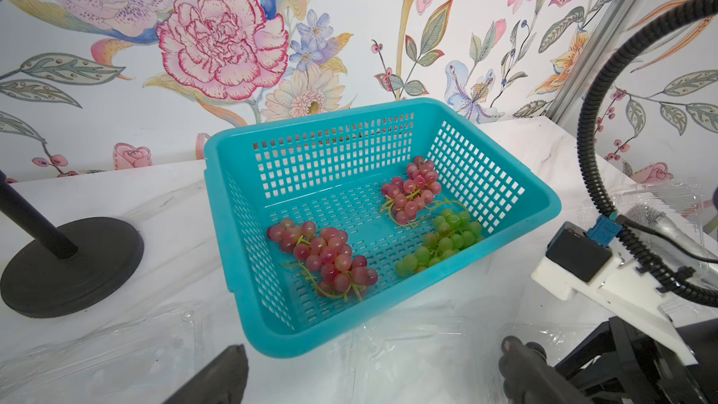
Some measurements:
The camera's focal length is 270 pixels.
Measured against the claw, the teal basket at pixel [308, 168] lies left.
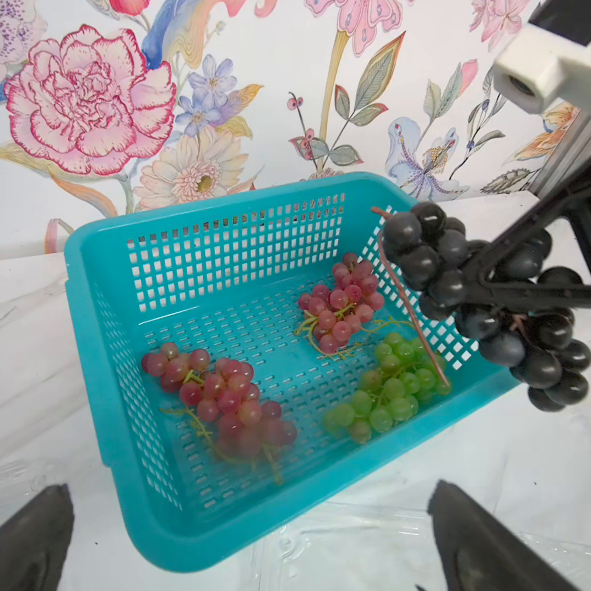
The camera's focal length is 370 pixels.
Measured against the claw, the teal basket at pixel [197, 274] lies left.
